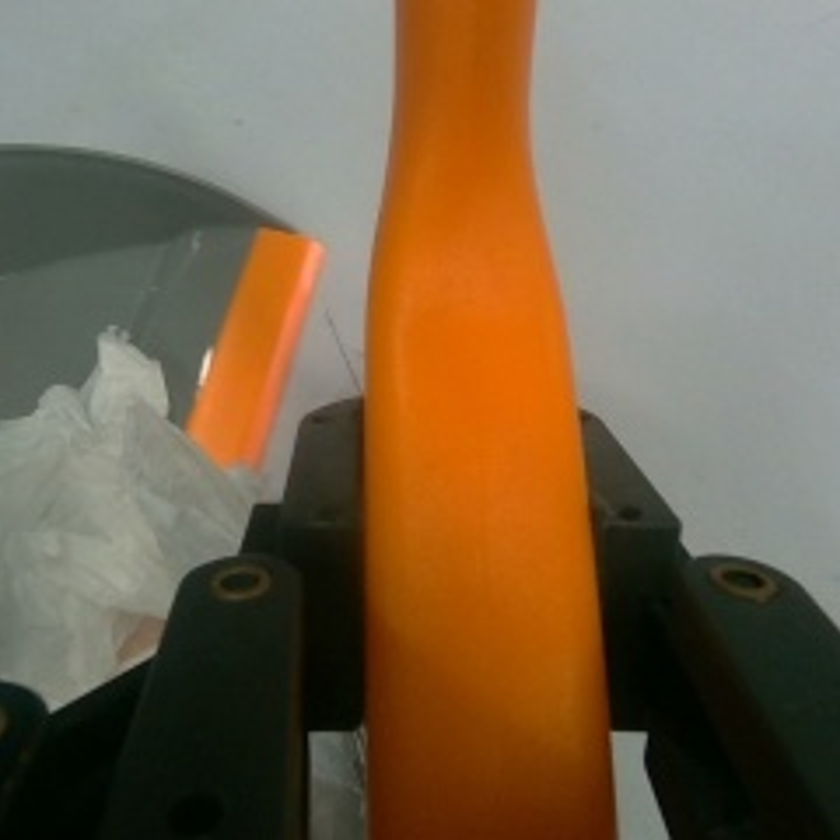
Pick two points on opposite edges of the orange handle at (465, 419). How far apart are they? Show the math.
Physical size ≈ 2.3 cm
Endpoints: (368, 426), (574, 413)
Size in pixels = √((574 − 368)² + (426 − 413)²) = 206 px
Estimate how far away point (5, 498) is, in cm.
16.8
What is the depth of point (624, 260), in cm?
17.6
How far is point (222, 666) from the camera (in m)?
0.062
